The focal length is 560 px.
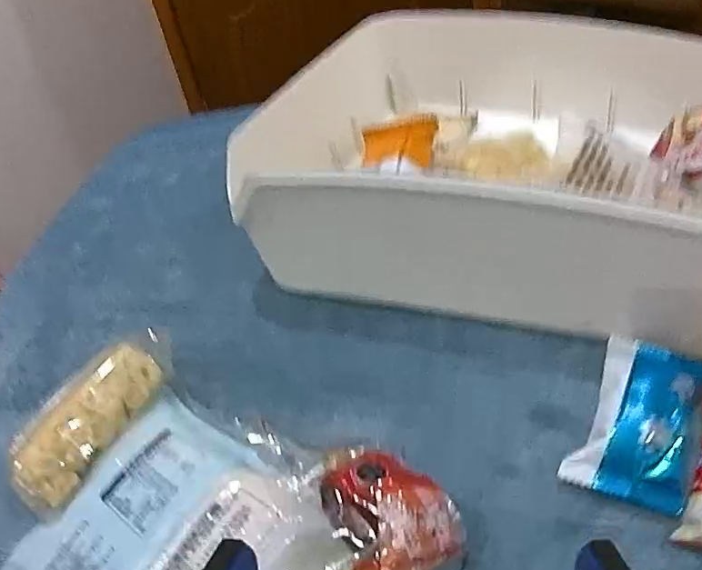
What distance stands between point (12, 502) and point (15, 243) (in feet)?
3.178

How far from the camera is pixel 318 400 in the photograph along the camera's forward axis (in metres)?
0.252

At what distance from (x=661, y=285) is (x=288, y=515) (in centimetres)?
17.3

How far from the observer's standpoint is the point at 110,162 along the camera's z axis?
0.515 meters

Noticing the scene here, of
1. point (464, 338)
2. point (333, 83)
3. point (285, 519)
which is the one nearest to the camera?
point (285, 519)

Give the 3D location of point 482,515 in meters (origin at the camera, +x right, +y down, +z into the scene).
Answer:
(0.050, 0.087, 0.195)

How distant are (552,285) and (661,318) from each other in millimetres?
51

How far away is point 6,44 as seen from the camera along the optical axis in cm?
93.2

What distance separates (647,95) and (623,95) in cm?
1.9

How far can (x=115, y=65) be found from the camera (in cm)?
127.0

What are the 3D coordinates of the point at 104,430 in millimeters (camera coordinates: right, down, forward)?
(-112, 59, 225)

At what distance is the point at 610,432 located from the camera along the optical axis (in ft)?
0.624

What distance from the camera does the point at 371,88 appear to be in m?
0.415

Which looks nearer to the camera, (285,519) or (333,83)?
(285,519)

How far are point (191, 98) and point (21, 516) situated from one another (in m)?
1.531

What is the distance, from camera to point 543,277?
0.751 ft

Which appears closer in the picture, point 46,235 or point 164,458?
point 164,458

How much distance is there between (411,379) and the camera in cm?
25.0

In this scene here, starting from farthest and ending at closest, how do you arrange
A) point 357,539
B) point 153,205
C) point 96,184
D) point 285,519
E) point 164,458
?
point 96,184, point 153,205, point 164,458, point 285,519, point 357,539

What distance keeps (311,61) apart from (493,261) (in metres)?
1.349

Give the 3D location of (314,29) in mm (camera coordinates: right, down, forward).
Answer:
(-110, -680, 1361)

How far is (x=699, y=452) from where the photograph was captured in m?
0.186

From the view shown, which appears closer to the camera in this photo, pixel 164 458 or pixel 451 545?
pixel 451 545
